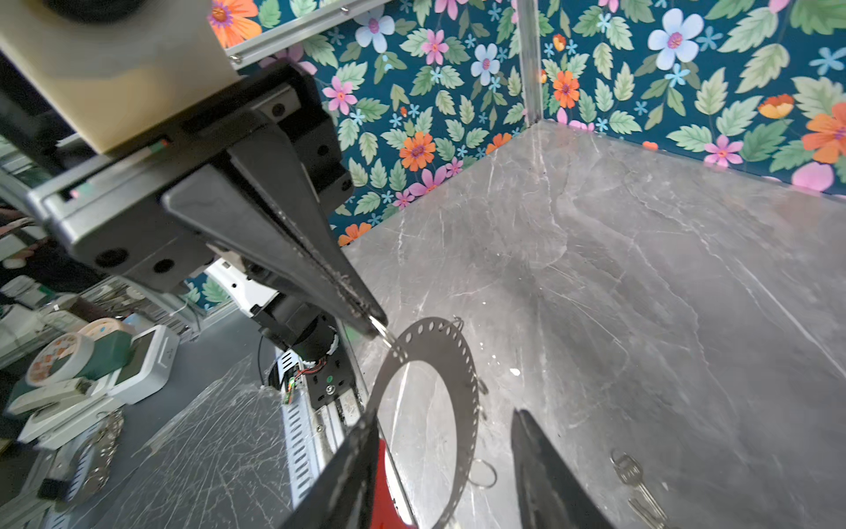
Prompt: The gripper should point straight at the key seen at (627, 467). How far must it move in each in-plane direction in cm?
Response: right by 19.0 / down by 23.4

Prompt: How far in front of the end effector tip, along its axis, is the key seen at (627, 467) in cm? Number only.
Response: 11.7

